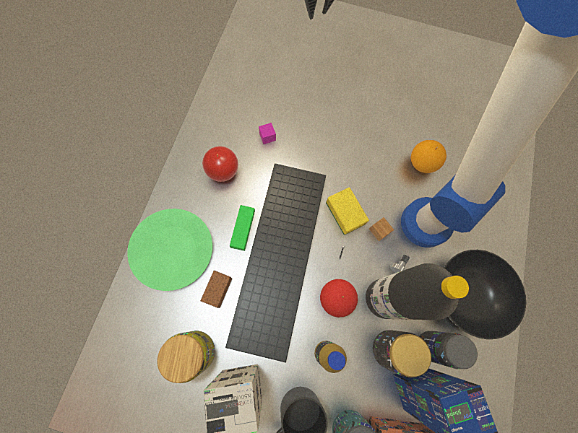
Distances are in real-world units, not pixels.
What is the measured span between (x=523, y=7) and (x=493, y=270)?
589mm

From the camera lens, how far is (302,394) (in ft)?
2.05

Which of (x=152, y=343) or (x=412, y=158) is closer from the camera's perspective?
(x=152, y=343)

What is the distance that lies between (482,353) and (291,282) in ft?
1.45

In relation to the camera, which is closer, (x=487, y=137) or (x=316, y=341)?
(x=487, y=137)

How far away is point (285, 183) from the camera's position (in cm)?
80.2

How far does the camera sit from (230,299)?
0.74 metres

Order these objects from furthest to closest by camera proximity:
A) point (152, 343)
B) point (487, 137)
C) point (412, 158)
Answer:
1. point (412, 158)
2. point (152, 343)
3. point (487, 137)

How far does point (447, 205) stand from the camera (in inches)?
23.84

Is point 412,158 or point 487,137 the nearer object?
point 487,137

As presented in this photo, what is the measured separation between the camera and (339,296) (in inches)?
26.64

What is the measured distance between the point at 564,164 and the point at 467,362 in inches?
74.23

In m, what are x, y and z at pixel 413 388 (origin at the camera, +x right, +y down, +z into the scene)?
(0.225, 0.311, 0.605)

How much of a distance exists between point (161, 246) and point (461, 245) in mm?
698

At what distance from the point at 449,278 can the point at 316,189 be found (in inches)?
15.93

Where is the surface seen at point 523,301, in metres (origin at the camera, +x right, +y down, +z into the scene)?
(0.491, 0.178, 0.702)

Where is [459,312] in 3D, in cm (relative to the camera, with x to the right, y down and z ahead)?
(37.7, 21.4, 74.3)

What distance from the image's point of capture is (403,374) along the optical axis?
1.987ft

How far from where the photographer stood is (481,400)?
50.6 centimetres

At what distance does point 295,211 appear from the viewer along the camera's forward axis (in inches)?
30.81

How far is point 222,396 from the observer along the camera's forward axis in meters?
0.50

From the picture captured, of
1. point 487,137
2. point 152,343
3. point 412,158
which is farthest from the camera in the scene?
point 412,158

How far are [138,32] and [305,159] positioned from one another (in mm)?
1816
